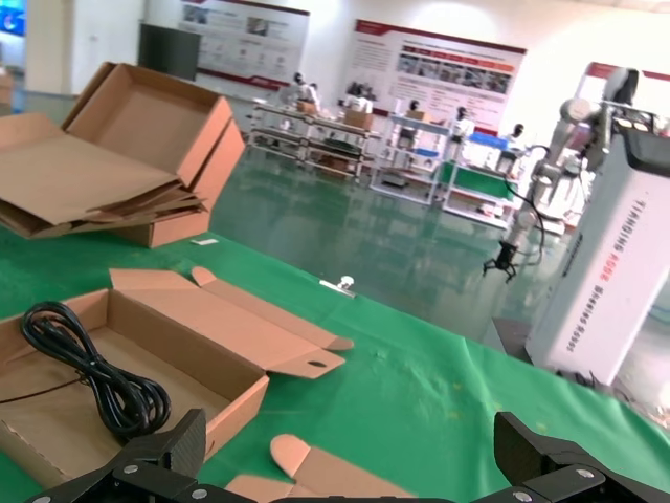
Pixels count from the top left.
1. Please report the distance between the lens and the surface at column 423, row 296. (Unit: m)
roughly 2.778 m
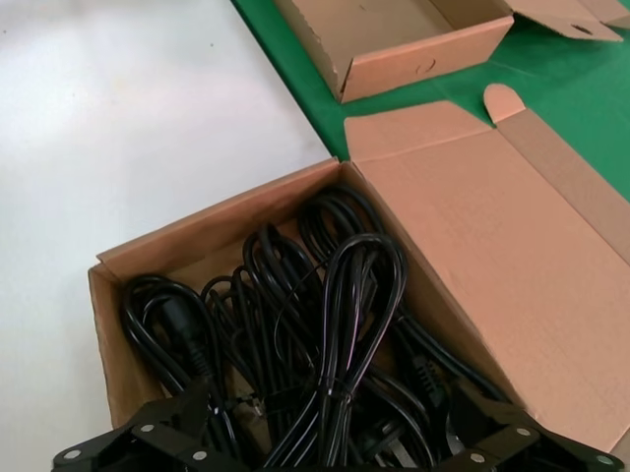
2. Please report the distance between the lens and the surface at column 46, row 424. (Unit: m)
roughly 0.246 m
